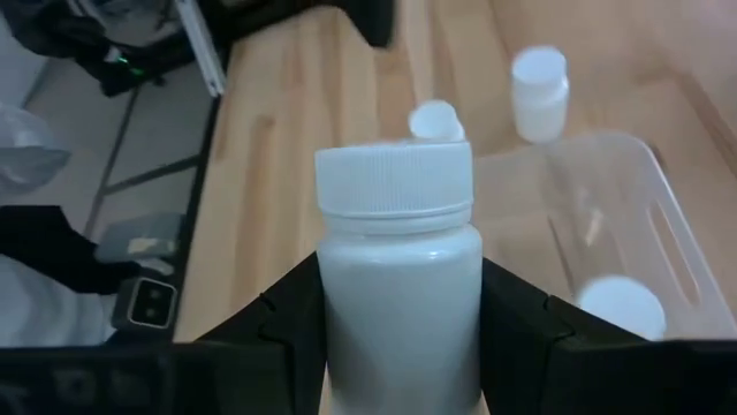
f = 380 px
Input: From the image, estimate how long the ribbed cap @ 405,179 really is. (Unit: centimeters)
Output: Around 3.0 cm, longest side.
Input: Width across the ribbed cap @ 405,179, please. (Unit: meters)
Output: 0.013 m, roughly.
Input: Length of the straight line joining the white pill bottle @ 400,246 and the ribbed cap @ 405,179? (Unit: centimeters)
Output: 1.2 cm
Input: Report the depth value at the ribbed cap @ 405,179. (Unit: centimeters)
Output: Somewhere near 6.6 cm.
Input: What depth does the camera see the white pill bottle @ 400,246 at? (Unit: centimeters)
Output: Somewhere near 6.8 cm.
